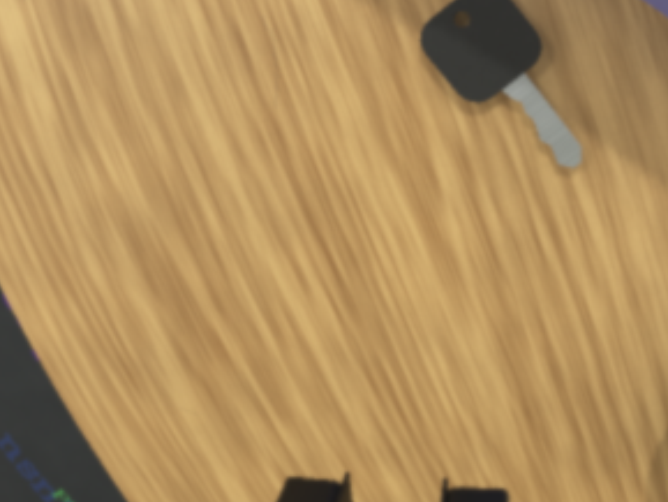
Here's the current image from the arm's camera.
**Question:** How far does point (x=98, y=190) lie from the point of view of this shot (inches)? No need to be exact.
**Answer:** 8 inches from the camera.

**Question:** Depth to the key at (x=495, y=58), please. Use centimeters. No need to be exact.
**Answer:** That's 16 centimeters.

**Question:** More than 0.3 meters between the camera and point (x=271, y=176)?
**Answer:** No.

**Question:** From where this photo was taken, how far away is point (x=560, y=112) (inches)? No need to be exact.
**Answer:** Its depth is about 6 inches.

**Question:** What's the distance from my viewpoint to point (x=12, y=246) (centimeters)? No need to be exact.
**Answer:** It's 21 centimeters away.

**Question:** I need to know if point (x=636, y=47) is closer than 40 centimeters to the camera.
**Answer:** Yes.

